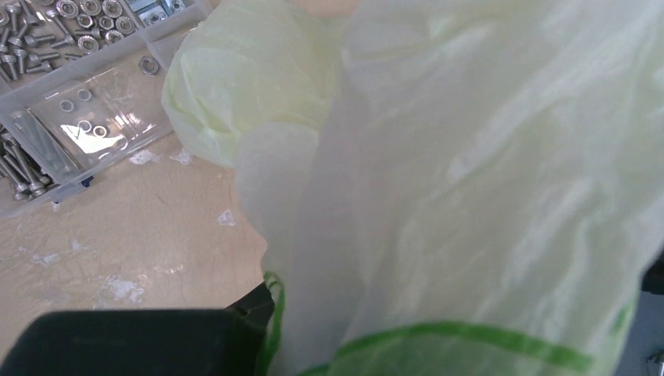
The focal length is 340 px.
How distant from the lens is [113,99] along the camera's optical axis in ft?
0.88

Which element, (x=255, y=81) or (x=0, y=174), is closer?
(x=255, y=81)

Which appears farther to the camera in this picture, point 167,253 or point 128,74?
point 167,253

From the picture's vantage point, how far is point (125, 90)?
27.0 cm

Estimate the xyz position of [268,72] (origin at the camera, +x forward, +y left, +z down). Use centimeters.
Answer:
(13.9, 2.9, -4.9)

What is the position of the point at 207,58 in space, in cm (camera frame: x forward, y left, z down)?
(13.5, 5.2, -5.3)

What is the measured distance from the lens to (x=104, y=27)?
25.4 centimetres

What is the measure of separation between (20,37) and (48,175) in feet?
0.33

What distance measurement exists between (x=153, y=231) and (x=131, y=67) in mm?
140

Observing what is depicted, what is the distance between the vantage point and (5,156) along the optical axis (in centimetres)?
24.7

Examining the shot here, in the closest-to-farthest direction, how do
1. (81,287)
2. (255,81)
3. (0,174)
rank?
1. (255,81)
2. (0,174)
3. (81,287)

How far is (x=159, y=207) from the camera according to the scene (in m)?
0.30

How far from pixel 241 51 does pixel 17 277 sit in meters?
0.29

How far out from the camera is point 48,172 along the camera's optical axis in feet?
0.78

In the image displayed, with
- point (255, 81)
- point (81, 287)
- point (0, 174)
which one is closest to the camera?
point (255, 81)

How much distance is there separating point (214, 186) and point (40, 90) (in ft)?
0.47

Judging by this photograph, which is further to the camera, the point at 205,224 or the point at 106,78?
the point at 205,224

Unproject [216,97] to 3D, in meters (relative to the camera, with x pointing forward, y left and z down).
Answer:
(0.136, 0.049, -0.038)

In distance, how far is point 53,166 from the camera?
0.817ft

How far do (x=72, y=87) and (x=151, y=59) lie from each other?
61 mm

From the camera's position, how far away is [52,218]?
0.27m

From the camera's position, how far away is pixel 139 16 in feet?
0.85

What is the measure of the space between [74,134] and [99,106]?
0.093 feet
